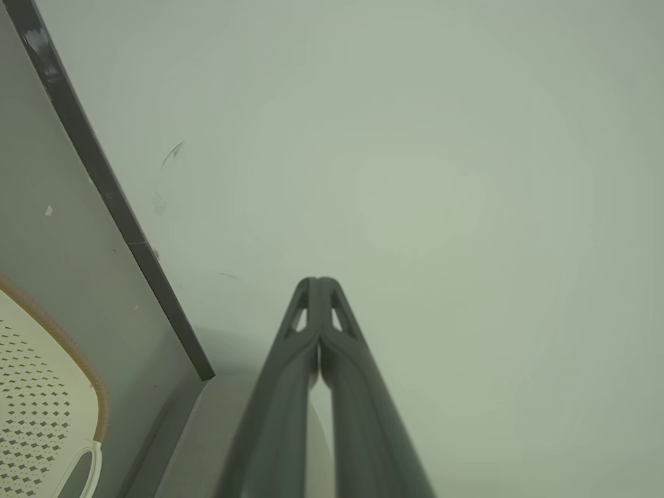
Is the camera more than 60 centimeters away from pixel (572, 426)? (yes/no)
yes
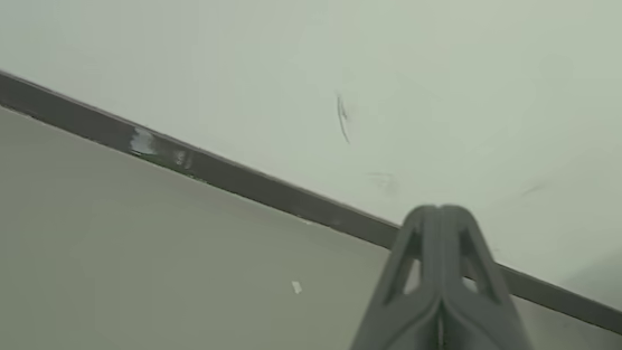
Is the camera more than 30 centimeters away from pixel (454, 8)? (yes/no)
yes
